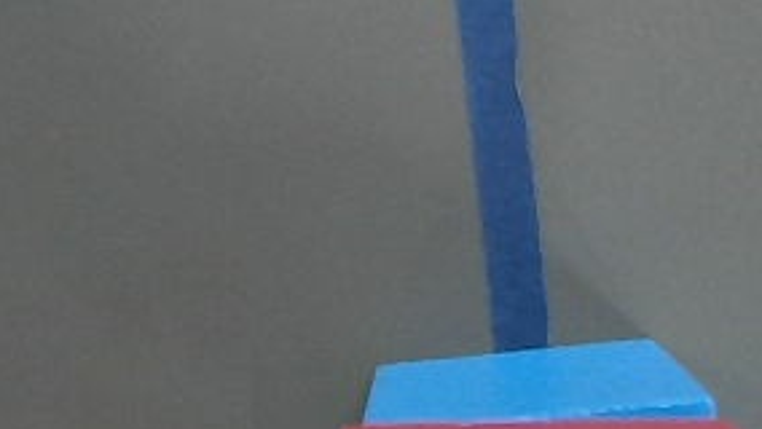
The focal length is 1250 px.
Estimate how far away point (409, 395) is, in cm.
19.3
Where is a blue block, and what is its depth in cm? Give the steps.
Location: (596, 379)
Opposite edges: (373, 386), (689, 377)
Span in the image = √((689 - 373)² + (386 - 377)²) = 316 px
True span ≈ 5.0 cm
Distance = focal length × true span / span in the image = 1250 × 5.0 / 316 = 19.8 cm
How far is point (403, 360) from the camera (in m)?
0.215
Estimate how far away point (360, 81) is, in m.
0.215
